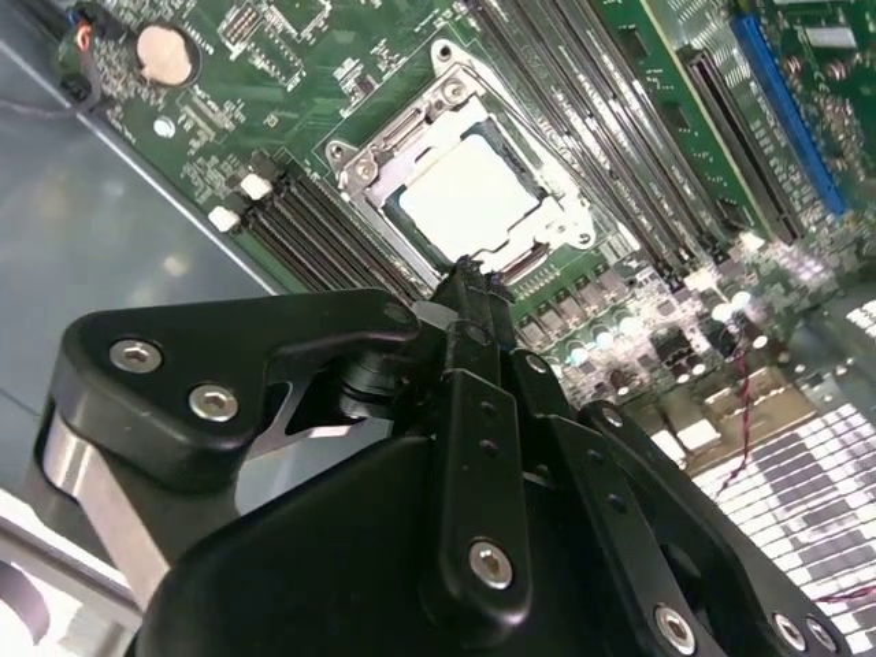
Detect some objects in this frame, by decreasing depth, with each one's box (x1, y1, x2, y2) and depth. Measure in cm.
1. red wire: [716, 350, 753, 498], 25.4 cm
2. green motherboard: [94, 0, 876, 402], 21.9 cm
3. black RAM slot: [682, 51, 805, 244], 21.3 cm
4. blue connector slot: [731, 15, 849, 216], 18.6 cm

